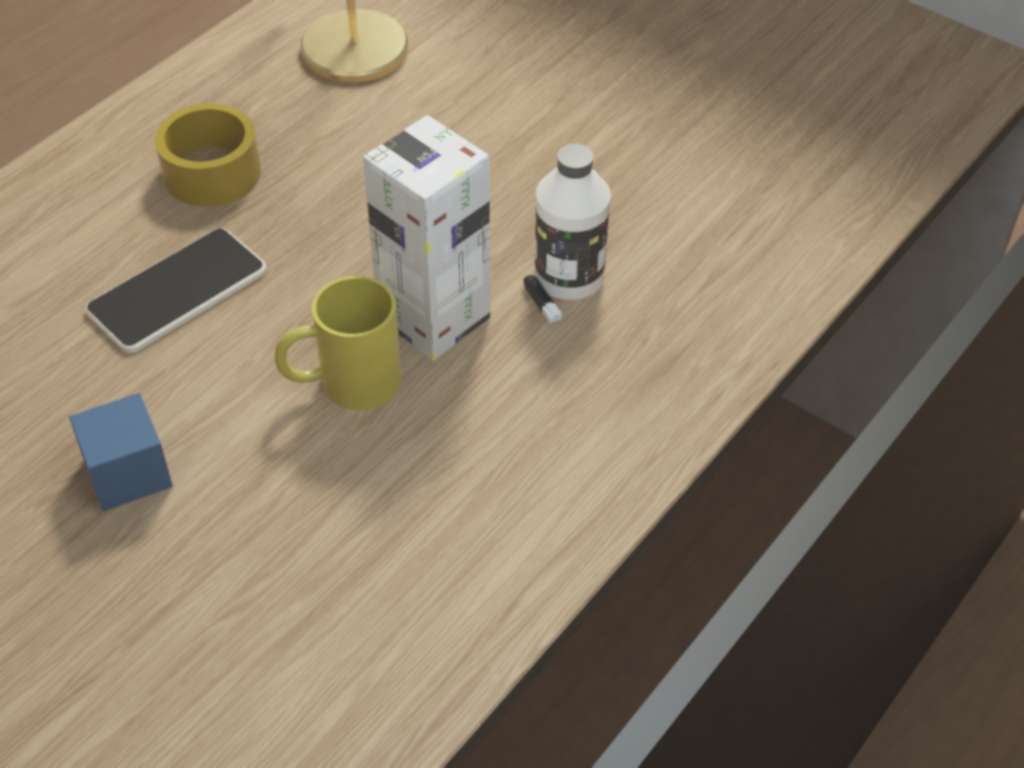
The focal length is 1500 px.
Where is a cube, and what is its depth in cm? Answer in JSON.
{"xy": [121, 451], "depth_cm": 115.9}
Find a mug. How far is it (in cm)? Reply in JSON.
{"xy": [350, 357], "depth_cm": 121.1}
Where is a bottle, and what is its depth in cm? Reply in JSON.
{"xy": [571, 226], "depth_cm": 127.8}
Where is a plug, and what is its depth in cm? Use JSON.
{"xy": [541, 298], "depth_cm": 132.9}
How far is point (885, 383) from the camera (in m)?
2.039
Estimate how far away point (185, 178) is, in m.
1.398
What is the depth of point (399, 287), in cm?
126.5
